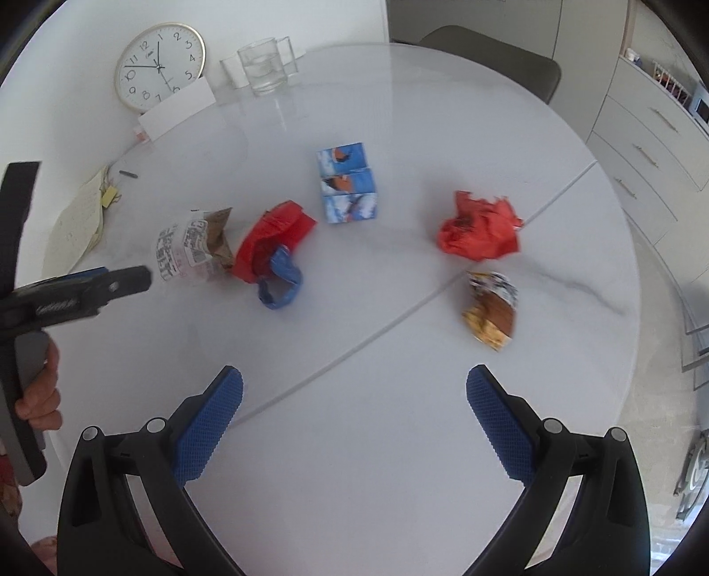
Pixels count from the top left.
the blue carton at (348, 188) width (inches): 1.9
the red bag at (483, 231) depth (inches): 8.5
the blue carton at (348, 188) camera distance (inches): 9.5
